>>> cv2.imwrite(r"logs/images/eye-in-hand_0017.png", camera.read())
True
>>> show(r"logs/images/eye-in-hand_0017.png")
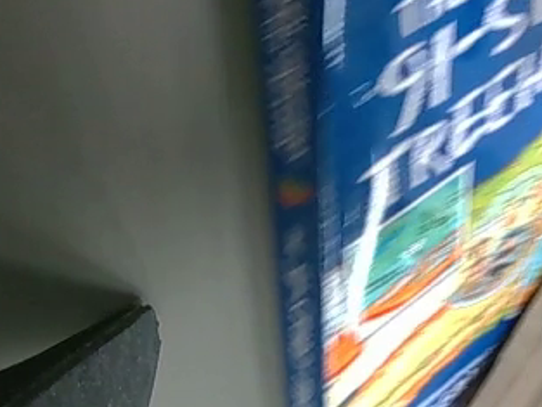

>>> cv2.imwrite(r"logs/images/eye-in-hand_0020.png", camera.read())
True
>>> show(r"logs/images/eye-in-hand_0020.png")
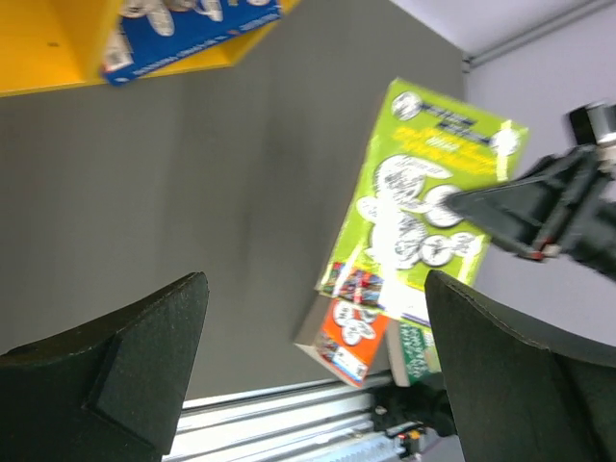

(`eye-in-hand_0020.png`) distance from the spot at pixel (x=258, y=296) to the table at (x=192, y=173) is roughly 179 millimetres
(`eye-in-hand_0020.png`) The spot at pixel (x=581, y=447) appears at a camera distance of 64 millimetres.
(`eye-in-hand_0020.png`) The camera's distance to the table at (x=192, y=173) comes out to 461 millimetres.
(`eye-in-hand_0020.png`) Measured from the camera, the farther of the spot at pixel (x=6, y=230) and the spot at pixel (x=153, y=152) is the spot at pixel (x=153, y=152).
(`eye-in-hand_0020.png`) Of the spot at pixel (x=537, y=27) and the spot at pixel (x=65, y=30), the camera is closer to the spot at pixel (x=65, y=30).
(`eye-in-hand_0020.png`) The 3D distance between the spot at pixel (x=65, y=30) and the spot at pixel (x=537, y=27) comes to 915 millimetres.
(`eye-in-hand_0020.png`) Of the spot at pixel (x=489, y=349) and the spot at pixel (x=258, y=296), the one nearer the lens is the spot at pixel (x=489, y=349).
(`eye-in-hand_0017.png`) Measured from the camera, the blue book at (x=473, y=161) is 159 millimetres away.
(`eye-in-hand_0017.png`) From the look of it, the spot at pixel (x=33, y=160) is 117 millimetres from the camera.
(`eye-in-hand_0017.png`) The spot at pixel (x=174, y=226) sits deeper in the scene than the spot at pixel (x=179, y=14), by 24 millimetres.
